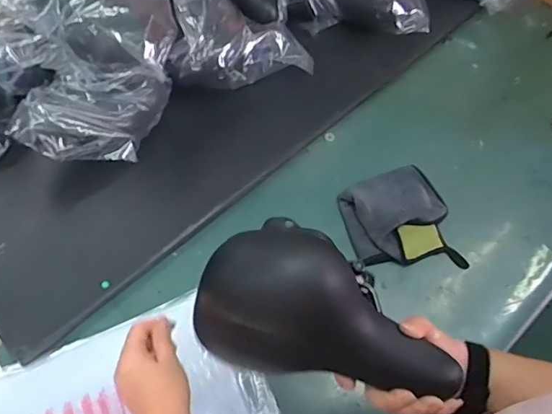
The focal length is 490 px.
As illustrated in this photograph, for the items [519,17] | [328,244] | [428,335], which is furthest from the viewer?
[519,17]

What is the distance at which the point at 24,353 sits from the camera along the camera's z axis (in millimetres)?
696

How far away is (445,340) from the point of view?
1.622 feet

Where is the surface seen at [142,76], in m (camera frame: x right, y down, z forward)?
(-0.210, -0.205, 0.776)

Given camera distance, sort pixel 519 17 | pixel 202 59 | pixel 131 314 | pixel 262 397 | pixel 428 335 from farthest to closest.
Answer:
pixel 519 17, pixel 202 59, pixel 131 314, pixel 262 397, pixel 428 335

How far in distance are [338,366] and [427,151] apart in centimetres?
63.5

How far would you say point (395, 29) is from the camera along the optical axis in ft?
3.343

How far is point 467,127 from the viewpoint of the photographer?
3.195ft

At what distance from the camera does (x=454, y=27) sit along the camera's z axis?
1126mm

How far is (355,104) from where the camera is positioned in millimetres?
992

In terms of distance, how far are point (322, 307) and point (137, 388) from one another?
204 mm

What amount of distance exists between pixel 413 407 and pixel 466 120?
0.694 m

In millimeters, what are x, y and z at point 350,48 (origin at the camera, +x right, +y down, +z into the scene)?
(154, -328, 1024)

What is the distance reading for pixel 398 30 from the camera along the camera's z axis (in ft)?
3.331

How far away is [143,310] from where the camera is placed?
744 mm

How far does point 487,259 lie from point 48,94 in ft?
2.454

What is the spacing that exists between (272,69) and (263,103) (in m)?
0.084

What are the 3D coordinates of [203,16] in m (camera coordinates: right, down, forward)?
(-0.124, -0.325, 0.840)

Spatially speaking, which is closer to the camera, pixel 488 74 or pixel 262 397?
pixel 262 397

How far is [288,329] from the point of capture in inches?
17.44

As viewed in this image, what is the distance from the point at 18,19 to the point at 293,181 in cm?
50.3

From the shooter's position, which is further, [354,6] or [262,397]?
[354,6]
